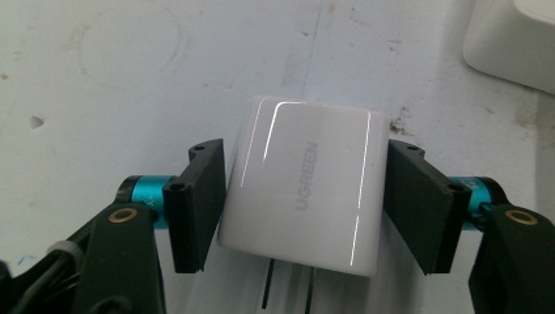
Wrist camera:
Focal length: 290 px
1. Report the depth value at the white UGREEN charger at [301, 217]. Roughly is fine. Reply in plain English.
The estimated depth of the white UGREEN charger at [301, 217] from the camera is 8 cm.
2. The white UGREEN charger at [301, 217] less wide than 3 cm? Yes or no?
no
